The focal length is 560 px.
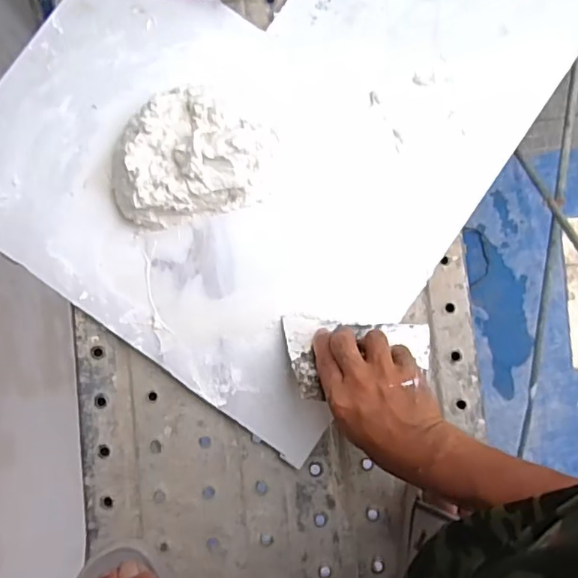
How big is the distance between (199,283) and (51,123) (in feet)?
0.79

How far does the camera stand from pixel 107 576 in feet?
1.82

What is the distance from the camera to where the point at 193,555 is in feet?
1.94

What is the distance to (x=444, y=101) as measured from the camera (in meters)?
0.63

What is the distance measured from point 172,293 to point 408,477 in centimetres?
29.1

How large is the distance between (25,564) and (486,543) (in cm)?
157.8

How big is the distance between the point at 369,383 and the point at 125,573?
31.5cm

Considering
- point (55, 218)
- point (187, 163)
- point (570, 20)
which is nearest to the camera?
point (187, 163)

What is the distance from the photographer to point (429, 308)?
2.061 feet

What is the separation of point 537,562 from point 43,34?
653mm

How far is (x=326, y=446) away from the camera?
0.61 meters

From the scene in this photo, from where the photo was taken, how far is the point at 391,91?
0.62 metres

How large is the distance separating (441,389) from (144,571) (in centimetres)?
36.0

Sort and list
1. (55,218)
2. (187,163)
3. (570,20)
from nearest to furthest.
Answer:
(187,163) → (55,218) → (570,20)

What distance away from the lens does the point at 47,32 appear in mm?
597

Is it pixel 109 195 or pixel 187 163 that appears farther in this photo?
pixel 109 195

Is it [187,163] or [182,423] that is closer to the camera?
[187,163]

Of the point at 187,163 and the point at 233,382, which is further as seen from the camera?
the point at 233,382

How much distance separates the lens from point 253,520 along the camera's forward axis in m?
0.60

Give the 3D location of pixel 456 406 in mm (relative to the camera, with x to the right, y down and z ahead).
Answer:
(180, 127, 621)

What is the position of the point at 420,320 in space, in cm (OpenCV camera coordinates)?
(14.3, 3.4, 62.6)

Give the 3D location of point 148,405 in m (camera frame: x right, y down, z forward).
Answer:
(-0.153, 0.126, 0.597)

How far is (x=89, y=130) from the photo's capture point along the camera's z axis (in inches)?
23.30
